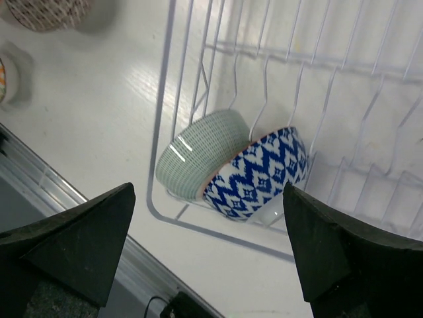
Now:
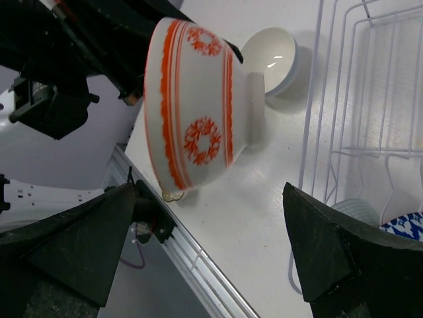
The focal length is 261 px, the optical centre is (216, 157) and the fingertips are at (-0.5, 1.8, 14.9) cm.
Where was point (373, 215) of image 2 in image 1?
[243, 130]
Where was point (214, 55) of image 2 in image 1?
out of view
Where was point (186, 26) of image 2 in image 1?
out of view
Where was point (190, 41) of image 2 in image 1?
out of view
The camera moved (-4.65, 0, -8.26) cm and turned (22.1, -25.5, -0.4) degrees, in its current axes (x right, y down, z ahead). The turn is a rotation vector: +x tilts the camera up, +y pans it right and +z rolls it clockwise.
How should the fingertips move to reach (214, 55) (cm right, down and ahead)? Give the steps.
Same point in image 1: out of view, so can't triangulate
Depth ≈ 13.8 cm
Right of the camera = (x − centre x) × depth / focal length = (214 − 216) × 13.8 / 261 = -0.1 cm
Down from the camera = (y − centre y) × depth / focal length = (55 − 157) × 13.8 / 261 = -5.4 cm
From the fingertips = (right, down, depth) − fingertips = (-0.1, -5.4, 13.8) − (-0.5, 1.8, 14.9) = (0.4, -7.2, -1.1) cm
Would the fingertips close on that exact spot? no
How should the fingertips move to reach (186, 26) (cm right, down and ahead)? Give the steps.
Same point in image 1: out of view, so can't triangulate
Depth ≈ 14.3 cm
Right of the camera = (x − centre x) × depth / focal length = (186 − 216) × 14.3 / 261 = -1.6 cm
Down from the camera = (y − centre y) × depth / focal length = (26 − 157) × 14.3 / 261 = -7.2 cm
From the fingertips = (right, down, depth) − fingertips = (-1.6, -7.2, 14.3) − (-0.5, 1.8, 14.9) = (-1.1, -9.0, -0.6) cm
Would the fingertips close on that exact spot? no
